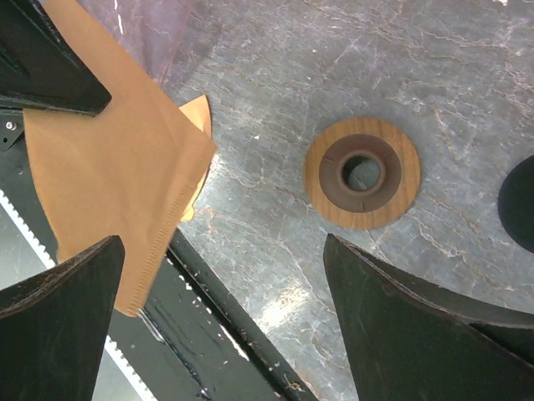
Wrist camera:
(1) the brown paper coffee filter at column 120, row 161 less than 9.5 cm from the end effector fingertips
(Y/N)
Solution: Y
